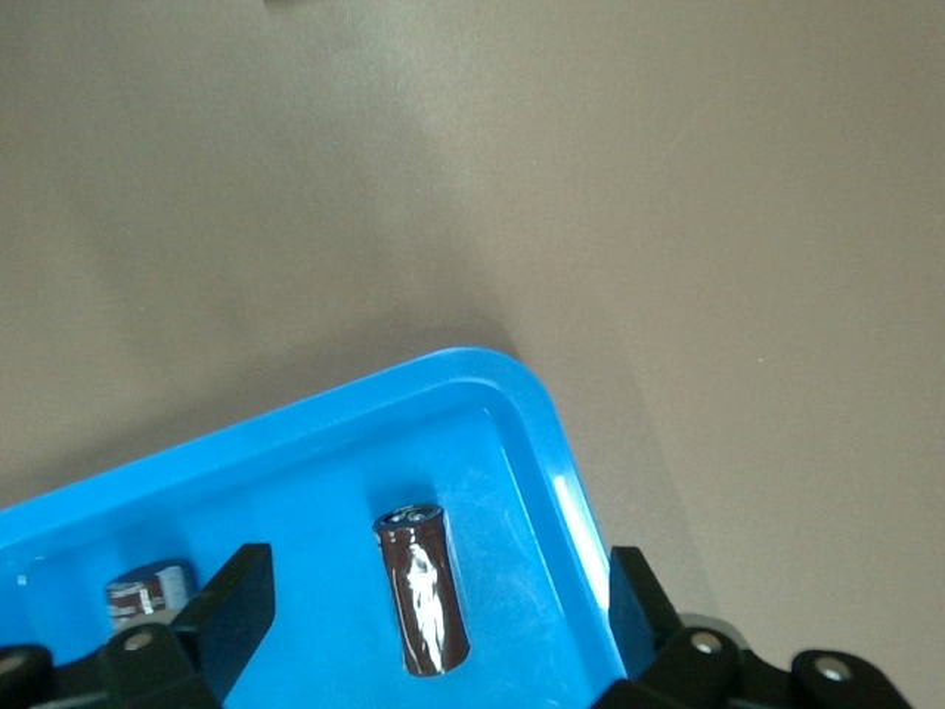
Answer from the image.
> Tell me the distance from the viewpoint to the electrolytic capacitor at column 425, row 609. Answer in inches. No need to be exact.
9 inches.
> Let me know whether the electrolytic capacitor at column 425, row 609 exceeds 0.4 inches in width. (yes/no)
Yes.
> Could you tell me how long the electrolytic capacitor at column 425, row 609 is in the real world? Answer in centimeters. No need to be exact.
7 centimeters.
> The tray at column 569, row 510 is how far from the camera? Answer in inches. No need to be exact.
9 inches.
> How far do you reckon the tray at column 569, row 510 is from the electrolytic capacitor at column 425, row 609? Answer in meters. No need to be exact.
0.07 meters.
